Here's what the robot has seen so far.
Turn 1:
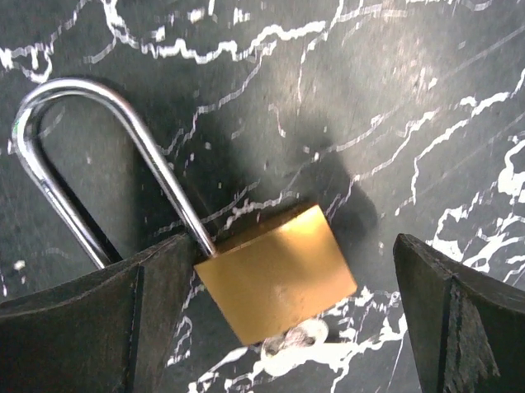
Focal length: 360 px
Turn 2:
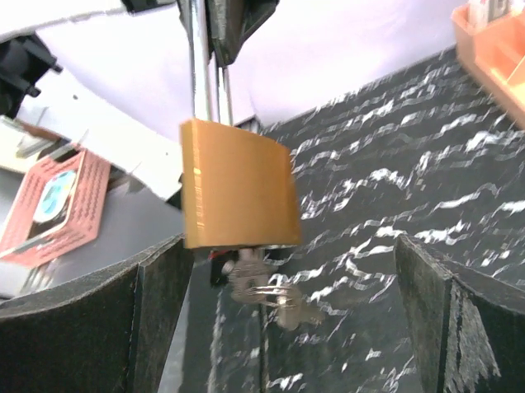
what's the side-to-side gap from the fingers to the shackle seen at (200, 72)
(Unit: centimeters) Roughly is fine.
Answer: left: 3 cm
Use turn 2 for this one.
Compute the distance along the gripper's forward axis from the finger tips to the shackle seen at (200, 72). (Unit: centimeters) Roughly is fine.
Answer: around 4 cm
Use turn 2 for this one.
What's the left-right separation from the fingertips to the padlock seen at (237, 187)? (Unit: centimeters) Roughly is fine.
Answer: left: 2 cm
